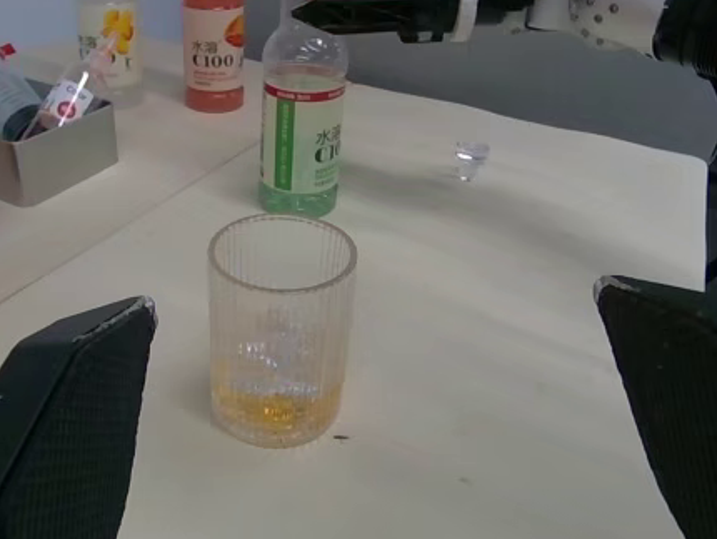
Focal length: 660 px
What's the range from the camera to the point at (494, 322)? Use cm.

roughly 42.0 cm

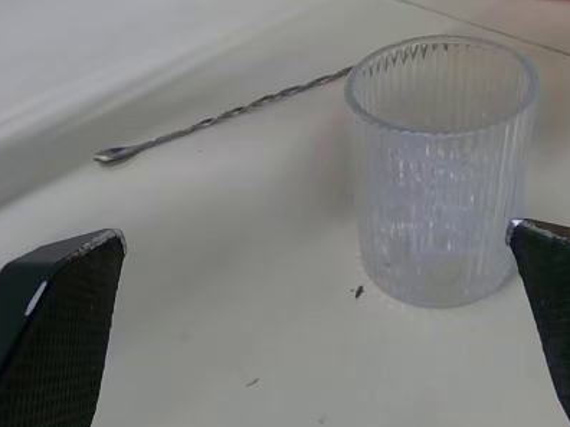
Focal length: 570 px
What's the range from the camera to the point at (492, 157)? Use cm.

roughly 19.5 cm

